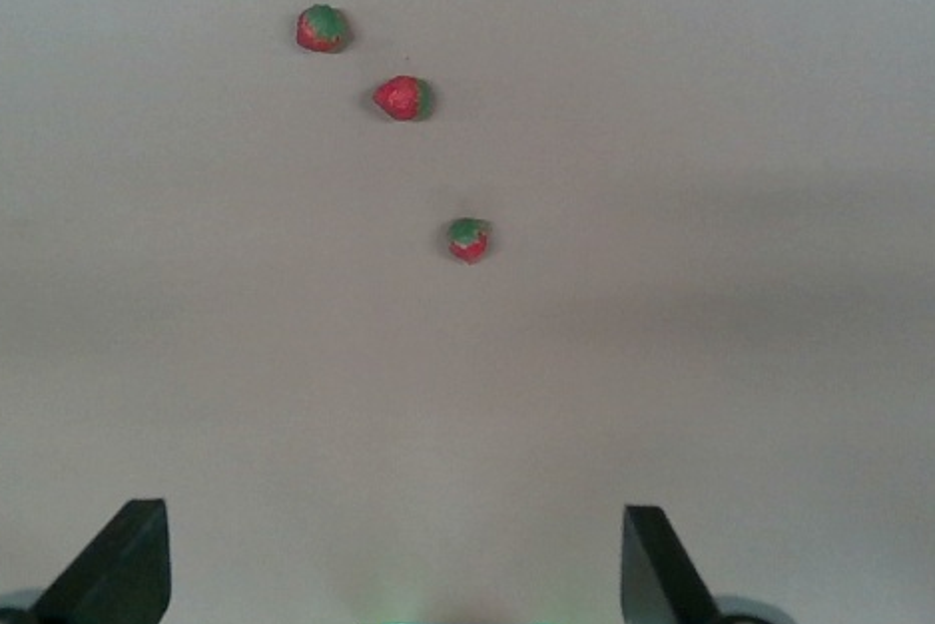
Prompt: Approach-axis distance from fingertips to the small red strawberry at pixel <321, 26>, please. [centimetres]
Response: 40.0 centimetres.

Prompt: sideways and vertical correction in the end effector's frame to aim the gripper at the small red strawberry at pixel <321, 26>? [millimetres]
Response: 78 millimetres left; 163 millimetres up.

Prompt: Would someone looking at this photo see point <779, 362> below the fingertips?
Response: No.

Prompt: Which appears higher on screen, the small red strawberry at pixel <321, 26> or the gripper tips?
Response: The small red strawberry at pixel <321, 26>.

